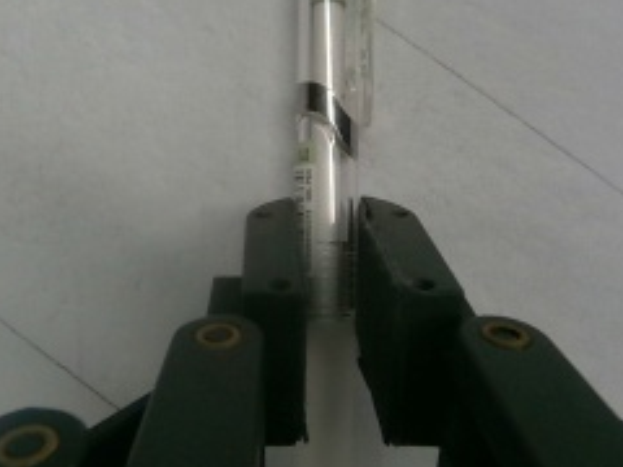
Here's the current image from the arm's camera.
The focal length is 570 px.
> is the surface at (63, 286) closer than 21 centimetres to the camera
Yep
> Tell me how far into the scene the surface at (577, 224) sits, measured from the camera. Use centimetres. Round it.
Approx. 12 centimetres
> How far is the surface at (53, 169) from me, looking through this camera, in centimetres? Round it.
Approx. 11 centimetres
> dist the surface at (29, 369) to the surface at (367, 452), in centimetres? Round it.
Approx. 7 centimetres
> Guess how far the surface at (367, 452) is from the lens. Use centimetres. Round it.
Approx. 10 centimetres
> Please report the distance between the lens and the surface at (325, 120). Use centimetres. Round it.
Approx. 9 centimetres
